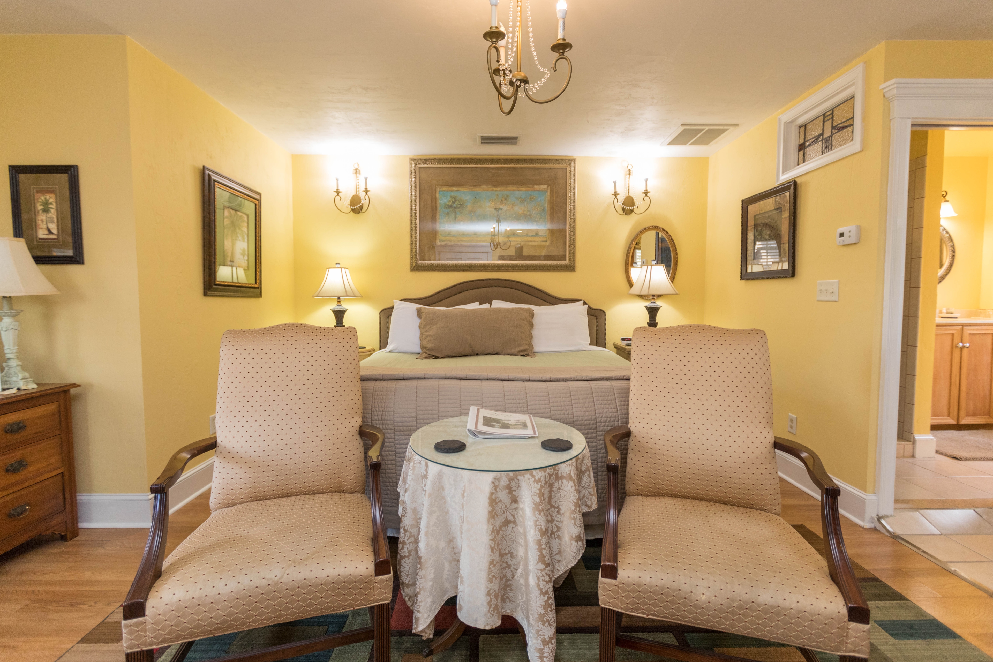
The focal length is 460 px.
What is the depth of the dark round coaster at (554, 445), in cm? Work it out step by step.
Opposite edges: (541, 444), (572, 444)
Physical size ≈ 10.3 cm
Size in the image = 572 − 541 = 31 px
Depth = focal length × physical size ÷ size in the image = 460 × 10.3 ÷ 31 = 152.8 cm
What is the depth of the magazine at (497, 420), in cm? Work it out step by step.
Opposite edges: (467, 421), (537, 431)
Physical size ≈ 26.0 cm
Size in the image = √((537 − 467)² + (431 − 421)²) = 71 px
Depth = focal length × physical size ÷ size in the image = 460 × 26.0 ÷ 71 = 168.5 cm
